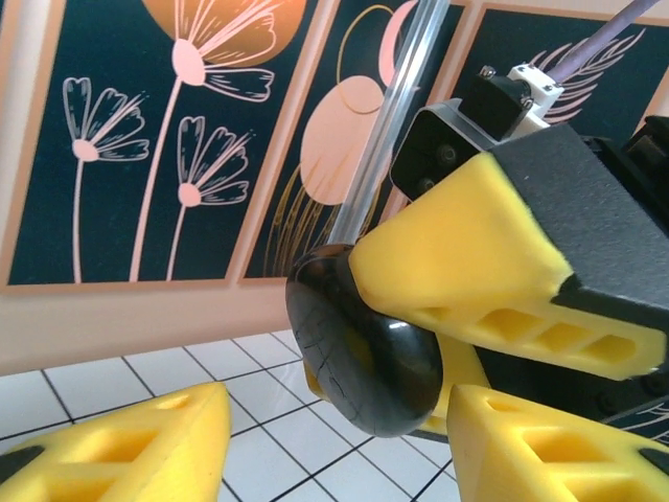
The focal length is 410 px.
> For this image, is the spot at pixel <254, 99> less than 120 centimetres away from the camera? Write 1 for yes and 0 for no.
1
